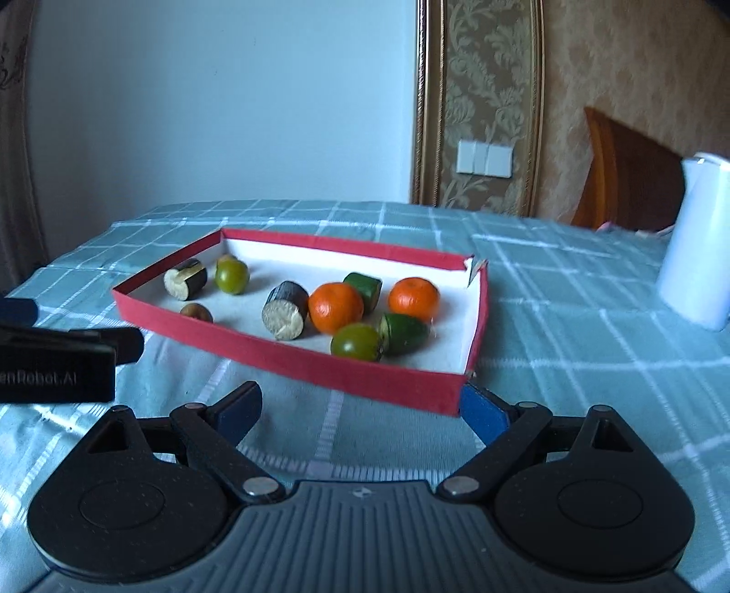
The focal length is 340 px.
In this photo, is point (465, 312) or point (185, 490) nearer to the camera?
point (185, 490)

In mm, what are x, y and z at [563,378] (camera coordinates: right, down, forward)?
(159, 59, 231)

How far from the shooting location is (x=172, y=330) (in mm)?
249

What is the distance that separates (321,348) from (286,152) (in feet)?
2.479

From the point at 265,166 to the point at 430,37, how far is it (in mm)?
570

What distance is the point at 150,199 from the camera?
0.832m

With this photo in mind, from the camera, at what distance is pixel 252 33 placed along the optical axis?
2.187ft

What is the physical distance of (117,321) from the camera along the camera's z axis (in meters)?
0.281

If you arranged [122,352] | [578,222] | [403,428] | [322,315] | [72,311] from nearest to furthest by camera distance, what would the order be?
[122,352]
[403,428]
[322,315]
[72,311]
[578,222]

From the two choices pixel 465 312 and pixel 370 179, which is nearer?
pixel 465 312

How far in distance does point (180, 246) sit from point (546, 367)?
0.495 meters

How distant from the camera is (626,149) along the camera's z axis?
863 millimetres

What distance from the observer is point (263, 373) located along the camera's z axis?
233 mm

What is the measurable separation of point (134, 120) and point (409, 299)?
964 millimetres

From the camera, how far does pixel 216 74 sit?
0.707 m

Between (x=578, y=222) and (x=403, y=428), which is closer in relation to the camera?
(x=403, y=428)

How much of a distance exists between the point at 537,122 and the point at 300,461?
3.486ft

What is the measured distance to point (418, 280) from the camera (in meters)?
0.291

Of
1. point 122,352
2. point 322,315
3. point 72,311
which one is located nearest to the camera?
point 122,352

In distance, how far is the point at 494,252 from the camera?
461mm

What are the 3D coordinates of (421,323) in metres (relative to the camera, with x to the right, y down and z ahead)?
(0.045, 0.015, 0.256)

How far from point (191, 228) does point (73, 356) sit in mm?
517

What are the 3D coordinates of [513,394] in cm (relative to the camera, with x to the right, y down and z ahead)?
(10.7, 6.4, 21.9)
